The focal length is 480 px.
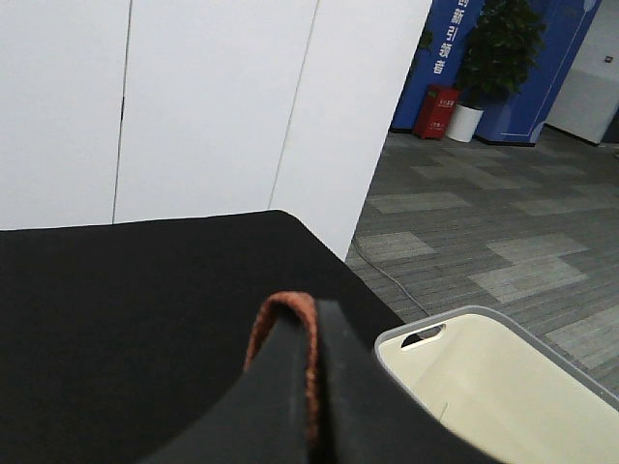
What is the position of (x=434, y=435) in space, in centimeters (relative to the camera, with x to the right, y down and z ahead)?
(1.7, 3.0, 6.5)

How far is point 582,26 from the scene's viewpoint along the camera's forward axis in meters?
5.488

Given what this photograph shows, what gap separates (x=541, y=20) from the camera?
5.136 m

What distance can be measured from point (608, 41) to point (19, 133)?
716.4 centimetres

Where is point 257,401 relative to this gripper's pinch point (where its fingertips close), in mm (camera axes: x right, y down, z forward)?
(-8, -2, -46)

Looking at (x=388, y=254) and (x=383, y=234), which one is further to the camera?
(x=383, y=234)

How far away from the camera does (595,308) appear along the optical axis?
266.4 cm

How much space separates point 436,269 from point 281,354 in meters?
2.694

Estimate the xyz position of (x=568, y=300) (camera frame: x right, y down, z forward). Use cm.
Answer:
(145.2, 49.9, 268.8)

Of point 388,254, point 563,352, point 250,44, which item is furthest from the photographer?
point 388,254

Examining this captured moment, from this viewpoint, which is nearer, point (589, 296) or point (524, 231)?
point (589, 296)

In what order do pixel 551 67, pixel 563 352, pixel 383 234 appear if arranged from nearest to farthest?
pixel 563 352 < pixel 383 234 < pixel 551 67

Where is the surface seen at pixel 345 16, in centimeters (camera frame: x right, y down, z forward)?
(9.0, -46.0, 113.8)

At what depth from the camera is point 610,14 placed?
6.112 meters

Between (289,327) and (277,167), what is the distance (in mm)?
1151

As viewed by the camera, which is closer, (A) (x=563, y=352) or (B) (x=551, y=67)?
(A) (x=563, y=352)

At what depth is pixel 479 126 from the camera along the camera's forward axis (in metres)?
5.693

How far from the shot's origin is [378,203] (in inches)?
131.00

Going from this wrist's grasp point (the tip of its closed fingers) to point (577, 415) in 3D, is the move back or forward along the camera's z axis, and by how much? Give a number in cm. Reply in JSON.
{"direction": "forward", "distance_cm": 47.4}

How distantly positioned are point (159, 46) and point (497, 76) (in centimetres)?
497.2

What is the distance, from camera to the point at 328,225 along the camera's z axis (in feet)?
4.847

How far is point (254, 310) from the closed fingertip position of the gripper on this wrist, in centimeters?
77.6

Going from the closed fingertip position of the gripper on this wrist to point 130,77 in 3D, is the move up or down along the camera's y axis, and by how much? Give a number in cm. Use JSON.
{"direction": "up", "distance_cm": 28.6}

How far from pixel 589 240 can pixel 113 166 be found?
3604mm

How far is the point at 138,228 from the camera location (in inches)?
40.62

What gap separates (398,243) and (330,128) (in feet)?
5.559

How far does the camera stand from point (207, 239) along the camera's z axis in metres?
1.057
